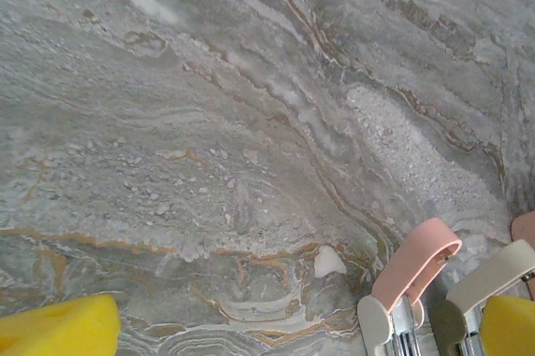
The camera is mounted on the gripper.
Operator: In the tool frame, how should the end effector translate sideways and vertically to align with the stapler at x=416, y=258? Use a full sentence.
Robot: It's 0.055 m right and 0.035 m down in the gripper's frame.
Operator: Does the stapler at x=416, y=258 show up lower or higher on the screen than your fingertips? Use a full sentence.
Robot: In the photo, the stapler at x=416, y=258 appears higher than the fingertips.
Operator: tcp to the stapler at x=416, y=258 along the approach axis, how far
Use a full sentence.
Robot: Ignoring sideways offset, the stapler at x=416, y=258 is ahead of the fingertips along the approach axis by 0.070 m.
